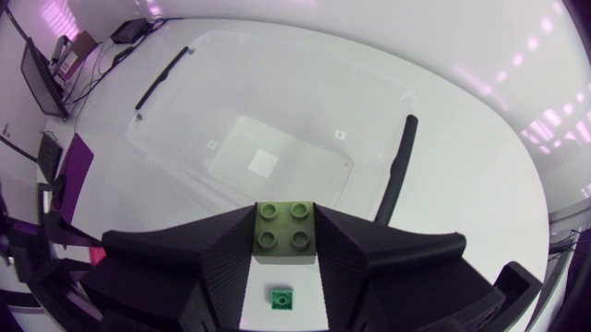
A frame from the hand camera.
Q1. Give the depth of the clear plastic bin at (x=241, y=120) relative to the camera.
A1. 38.9 centimetres.

